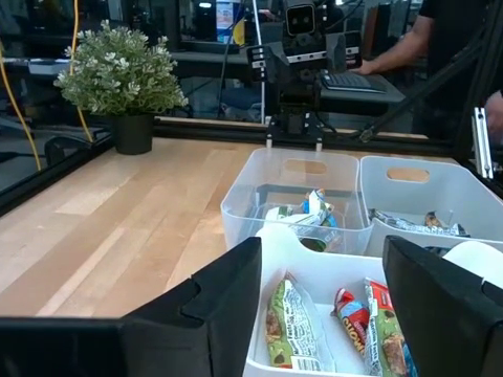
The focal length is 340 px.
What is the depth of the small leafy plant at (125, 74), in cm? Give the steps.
Physical size ~ 15.6 cm
Endpoints: (114, 116), (138, 30)
Size in the image = sqrt((138 - 114)**2 + (116 - 30)**2) = 89 px
Distance from the camera = focal length * physical size / size in the image = 340 * 15.6 / 89 = 59.6 cm
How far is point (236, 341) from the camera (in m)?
0.07
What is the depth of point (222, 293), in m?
0.07
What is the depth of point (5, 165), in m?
2.76
